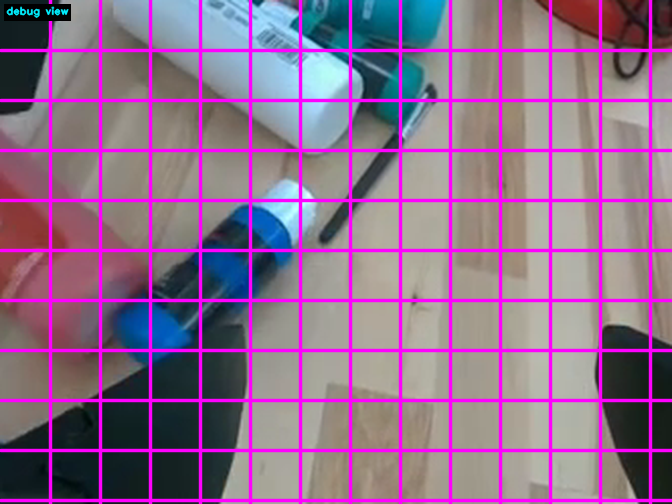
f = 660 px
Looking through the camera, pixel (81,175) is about 32.1 centimetres away.
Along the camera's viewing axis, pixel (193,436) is 8.1 centimetres out.
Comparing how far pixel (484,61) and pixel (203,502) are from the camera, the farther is pixel (484,61).
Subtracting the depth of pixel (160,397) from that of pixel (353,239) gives 24.7 centimetres.
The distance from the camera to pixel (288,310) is 29.7 centimetres.
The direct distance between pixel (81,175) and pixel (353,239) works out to 13.4 centimetres.
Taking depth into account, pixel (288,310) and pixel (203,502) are 21.0 centimetres apart.
